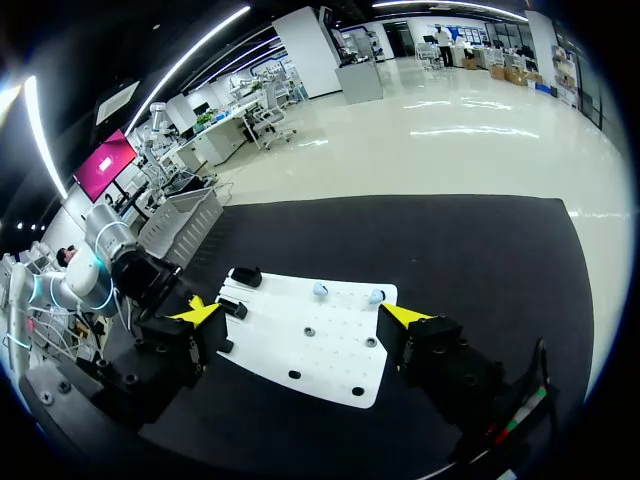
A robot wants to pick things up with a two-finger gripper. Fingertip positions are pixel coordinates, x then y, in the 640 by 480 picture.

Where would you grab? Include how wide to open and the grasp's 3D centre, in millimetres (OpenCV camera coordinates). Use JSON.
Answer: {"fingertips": [[237, 329], [255, 299]], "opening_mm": 58, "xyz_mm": [-96, 126, 302]}

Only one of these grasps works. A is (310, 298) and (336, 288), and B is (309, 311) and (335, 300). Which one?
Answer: A

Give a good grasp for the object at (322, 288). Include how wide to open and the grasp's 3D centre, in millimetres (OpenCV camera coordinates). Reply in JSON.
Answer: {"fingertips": [[323, 305], [324, 282]], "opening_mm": 34, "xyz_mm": [21, 82, 281]}

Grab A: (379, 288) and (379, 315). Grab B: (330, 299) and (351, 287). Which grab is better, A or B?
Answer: A

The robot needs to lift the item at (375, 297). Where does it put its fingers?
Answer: [[375, 320], [382, 284]]

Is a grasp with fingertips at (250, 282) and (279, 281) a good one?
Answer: No

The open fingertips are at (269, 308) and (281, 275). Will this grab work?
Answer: No

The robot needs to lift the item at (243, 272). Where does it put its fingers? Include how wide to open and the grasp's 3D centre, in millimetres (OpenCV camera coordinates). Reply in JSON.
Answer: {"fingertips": [[244, 298], [257, 264]], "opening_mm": 67, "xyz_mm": [-97, 81, 346]}

